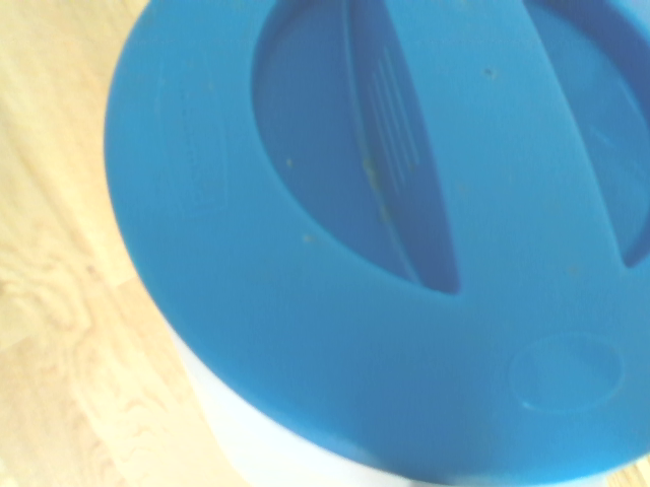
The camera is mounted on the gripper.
Distance of pixel column 83, row 118 from camera < 500 mm? (Y/N)
Answer: Y.
How far back from the lens is pixel column 38, row 322, in mm? Use a full sentence.
Answer: Pixel column 38, row 322 lies at roughly 356 mm from the camera.
How far does the camera sit from pixel column 77, row 257, in mm? Use a full sentence.
Answer: Looking through the camera, pixel column 77, row 257 is about 359 mm away.
Please compute the straight-line distance between pixel column 71, row 308 and pixel column 38, row 322. Report lengths in mm. Use a full sentence.
Answer: The distance separating pixel column 71, row 308 and pixel column 38, row 322 is roughly 19 mm.
What's the depth of pixel column 42, row 20 in this frame, in mm? Use a full sentence.
Answer: The z-distance from the camera to pixel column 42, row 20 is 353 mm.
Roughly how far is pixel column 83, row 118 from pixel column 42, row 20 in the actual scene, in mm? Use a full sentence.
Answer: Pixel column 83, row 118 and pixel column 42, row 20 sit about 59 mm from each other.
Tell me the distance from the viewpoint to pixel column 71, row 308. Report lengths in mm. Use a full sentence.
Answer: Seen from the camera, pixel column 71, row 308 lies at a depth of 360 mm.
Depth to pixel column 60, row 459, please. Report lengths in mm. Use a full sentence.
Answer: The estimated depth of pixel column 60, row 459 from the camera is 362 mm.
